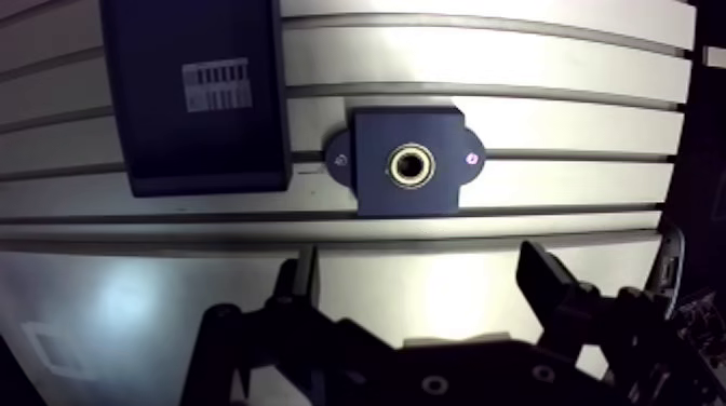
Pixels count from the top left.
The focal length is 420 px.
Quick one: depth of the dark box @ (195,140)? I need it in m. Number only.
0.295

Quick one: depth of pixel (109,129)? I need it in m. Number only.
0.297

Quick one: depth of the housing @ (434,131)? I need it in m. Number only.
0.272

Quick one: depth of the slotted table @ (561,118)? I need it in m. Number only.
0.289

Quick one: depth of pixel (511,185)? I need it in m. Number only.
0.315

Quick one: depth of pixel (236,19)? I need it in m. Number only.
0.256

